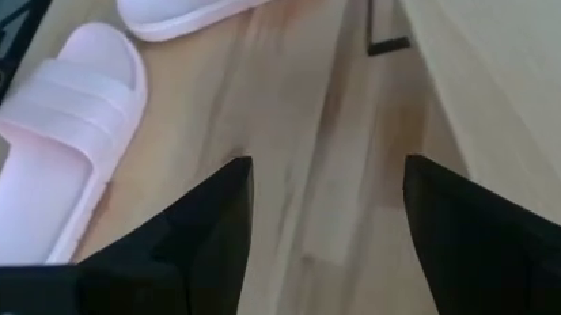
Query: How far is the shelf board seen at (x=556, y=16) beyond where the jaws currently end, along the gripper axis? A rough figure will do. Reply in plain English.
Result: The approach-axis offset between the TCP and the shelf board seen at (x=556, y=16) is 14cm.
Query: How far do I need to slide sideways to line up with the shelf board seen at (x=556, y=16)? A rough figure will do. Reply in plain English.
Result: The TCP must translate sideways to align with the shelf board seen at (x=556, y=16), by 13cm right.
